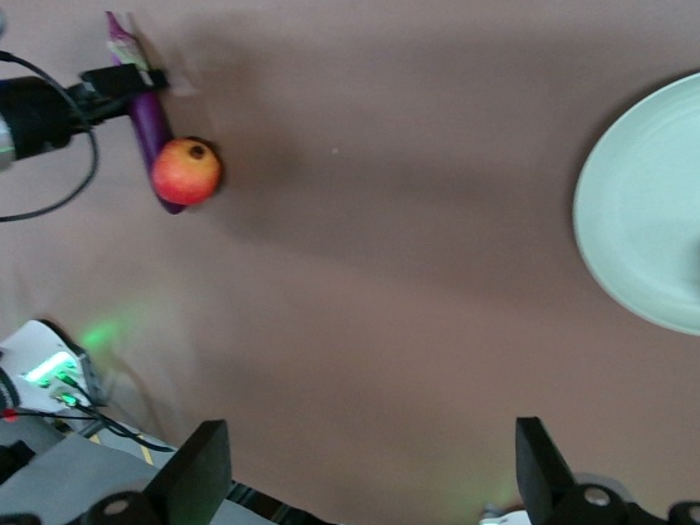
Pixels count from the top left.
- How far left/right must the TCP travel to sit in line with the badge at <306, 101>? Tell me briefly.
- I can't tell, because I don't see any badge.
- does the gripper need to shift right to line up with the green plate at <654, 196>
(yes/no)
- yes
